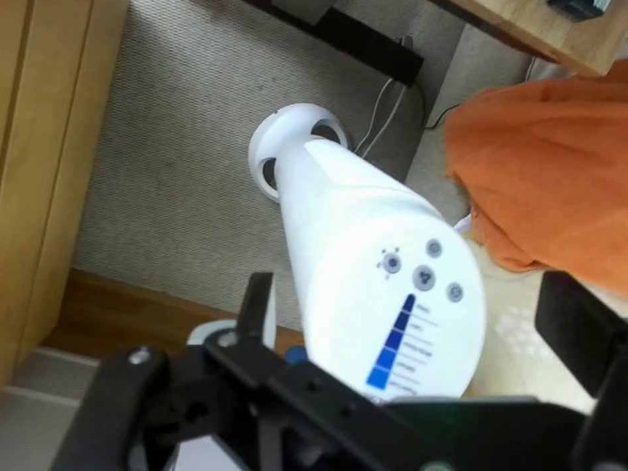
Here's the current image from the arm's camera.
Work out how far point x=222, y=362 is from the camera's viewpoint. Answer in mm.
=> 107 millimetres
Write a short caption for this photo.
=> Robot gripper above a white appliance's control panel
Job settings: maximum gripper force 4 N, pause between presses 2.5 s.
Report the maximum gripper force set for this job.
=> The maximum gripper force is 4 N.
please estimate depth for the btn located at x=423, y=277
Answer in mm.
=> 315 millimetres
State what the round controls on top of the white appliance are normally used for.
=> Pressing to operate the appliance
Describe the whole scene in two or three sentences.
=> A tall white appliance with round buttons and a blue graduated scale on its top stands on a grey-beige textured floor, seen from above. Black gripper parts fill the bottom of the view, and a wooden panel runs along the left side. On the right, a piece of orange fabric lies near the corner of a wooden surface, with some cables on the floor behind the appliance.
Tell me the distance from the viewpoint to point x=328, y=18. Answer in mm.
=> 1019 millimetres
